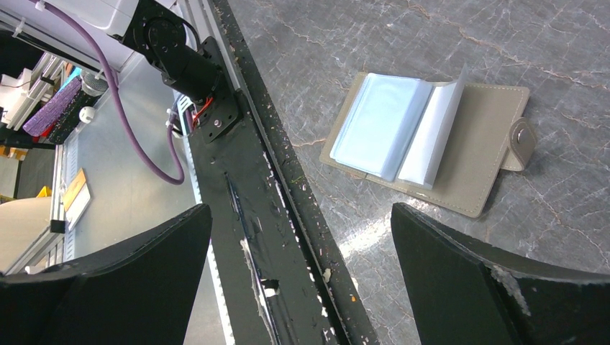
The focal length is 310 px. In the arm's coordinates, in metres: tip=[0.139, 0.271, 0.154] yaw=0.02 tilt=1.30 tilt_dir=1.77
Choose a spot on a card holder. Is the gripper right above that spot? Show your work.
Card holder: at (492, 136)
Spot straight below the gripper: (394, 245)
Offset right in the picture ≈ 0.087 m
Offset up in the picture ≈ 0.072 m
Picture right, in the arm's axes = (cos(yaw), sin(yaw)) = (cos(0.02), sin(0.02)) = (1.000, 0.020)
Picture up, in the arm's axes = (-sin(yaw), cos(yaw)) = (-0.020, 1.000)
Move = offset right × picture right + offset up × picture up = 0.087 × (1.000, 0.020) + 0.072 × (-0.020, 1.000) = (0.086, 0.074) m
New position = tip + move = (0.139, 0.271) + (0.086, 0.074) = (0.225, 0.345) m
Length of the move = √(0.086² + 0.074²) = 0.113 m
Lined up (within 0.02 m)? 0.113 ≥ 0.02, so no
